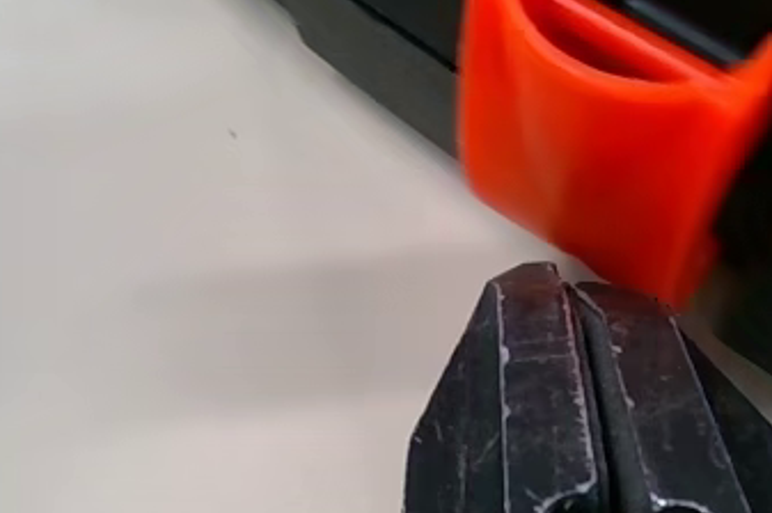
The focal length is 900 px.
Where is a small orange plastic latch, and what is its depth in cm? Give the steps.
Location: (617, 122)
Endpoints: (461, 37), (734, 177)
Apparent size = √((734 - 461)² + (177 - 37)²) = 307 px
Physical size ≈ 2.8 cm
Depth = focal length · physical size / apparent size = 900 · 2.8 / 307 = 8.2 cm
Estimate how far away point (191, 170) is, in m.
0.139
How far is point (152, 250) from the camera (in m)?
0.134
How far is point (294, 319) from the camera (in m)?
0.129
